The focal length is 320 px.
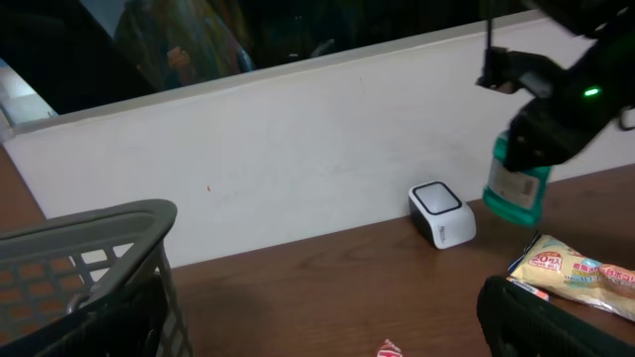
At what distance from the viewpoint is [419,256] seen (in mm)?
594

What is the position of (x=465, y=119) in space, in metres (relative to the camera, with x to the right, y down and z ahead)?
(0.303, -0.123, 0.666)

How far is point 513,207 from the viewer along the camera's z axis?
15.67 inches

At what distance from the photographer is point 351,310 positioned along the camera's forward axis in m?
0.505

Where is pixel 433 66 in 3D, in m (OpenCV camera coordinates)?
(0.220, -0.217, 0.623)

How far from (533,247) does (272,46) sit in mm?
595

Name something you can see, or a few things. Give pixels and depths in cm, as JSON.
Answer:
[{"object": "scanner", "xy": [443, 214], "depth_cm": 58.7}, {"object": "bottle", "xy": [516, 183], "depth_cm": 38.0}]

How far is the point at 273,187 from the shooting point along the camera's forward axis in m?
0.681

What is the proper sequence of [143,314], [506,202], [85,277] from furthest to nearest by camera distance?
[506,202] > [85,277] > [143,314]

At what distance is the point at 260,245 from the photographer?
2.383 feet

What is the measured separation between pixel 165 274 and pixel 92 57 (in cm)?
58.2

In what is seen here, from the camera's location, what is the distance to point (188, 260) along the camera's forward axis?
2.370 ft

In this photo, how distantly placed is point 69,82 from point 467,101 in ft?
2.662

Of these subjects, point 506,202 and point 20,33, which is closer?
point 506,202

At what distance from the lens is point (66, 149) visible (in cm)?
61.5

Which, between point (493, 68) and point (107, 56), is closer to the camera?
point (493, 68)

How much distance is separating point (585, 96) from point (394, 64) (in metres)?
0.383

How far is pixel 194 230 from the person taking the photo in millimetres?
698
